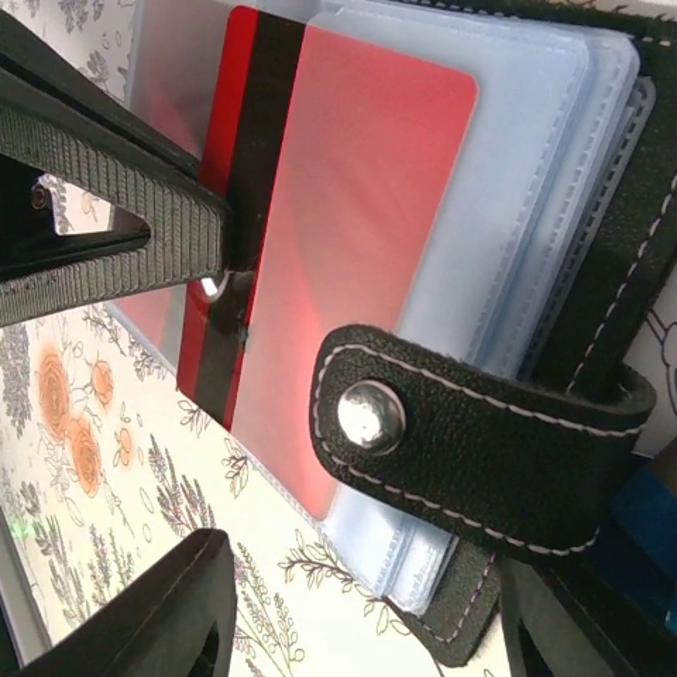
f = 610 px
- If I put my fingers on the right side of the strap located at (495, 457), from the camera's view, are they between the strap located at (495, 457) and the red credit card located at (333, 191)?
- No
- Assuming the lens faces south, is the red credit card located at (333, 191) east or west of the strap located at (495, 457)?
- East
